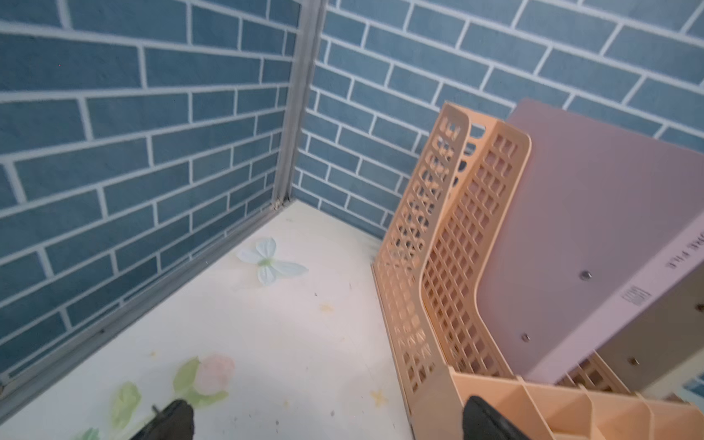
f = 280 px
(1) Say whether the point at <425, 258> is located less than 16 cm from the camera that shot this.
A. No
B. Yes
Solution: A.
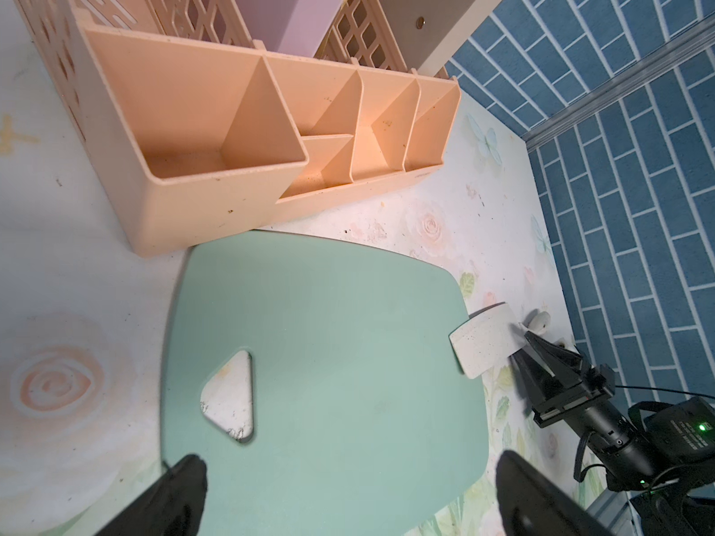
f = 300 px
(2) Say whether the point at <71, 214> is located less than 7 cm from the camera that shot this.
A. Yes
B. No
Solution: B.
